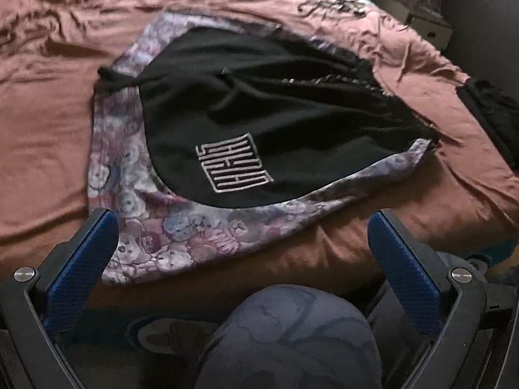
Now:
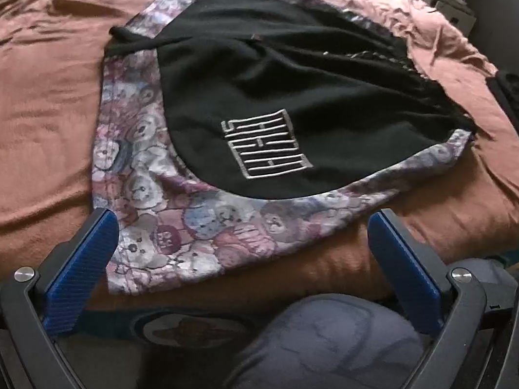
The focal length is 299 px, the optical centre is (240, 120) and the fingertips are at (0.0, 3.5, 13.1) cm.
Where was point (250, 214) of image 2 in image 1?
[219, 220]
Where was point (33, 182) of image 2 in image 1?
[38, 201]
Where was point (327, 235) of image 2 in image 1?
[286, 236]
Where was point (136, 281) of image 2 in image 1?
[124, 273]
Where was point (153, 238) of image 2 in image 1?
[138, 241]
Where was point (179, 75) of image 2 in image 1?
[159, 108]
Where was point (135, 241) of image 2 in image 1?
[124, 244]
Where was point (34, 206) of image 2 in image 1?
[39, 219]
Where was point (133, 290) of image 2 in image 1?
[122, 281]
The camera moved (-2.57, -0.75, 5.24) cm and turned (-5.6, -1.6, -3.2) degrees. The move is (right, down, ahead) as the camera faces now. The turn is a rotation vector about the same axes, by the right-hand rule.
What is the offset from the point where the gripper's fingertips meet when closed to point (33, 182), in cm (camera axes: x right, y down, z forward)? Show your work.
Match in image 1: (38, 201)
Lens distortion: too large to triangulate
Estimated depth ≈ 21.8 cm
Right of the camera ≈ -18.6 cm
Down from the camera ≈ 5.7 cm
Offset = (right, down, depth) - fingertips = (-18.6, 5.7, 21.8) - (0.0, 3.5, 13.1) = (-18.6, 2.2, 8.7) cm
Is that point where the fingertips would close? no
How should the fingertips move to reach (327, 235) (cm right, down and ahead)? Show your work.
Match in image 1: (286, 236)
Lens distortion: too large to triangulate
Estimated depth ≈ 22.8 cm
Right of the camera ≈ 7.3 cm
Down from the camera ≈ 9.6 cm
Offset = (right, down, depth) - fingertips = (7.3, 9.6, 22.8) - (0.0, 3.5, 13.1) = (7.3, 6.1, 9.7) cm
Is that point where the fingertips would close? no
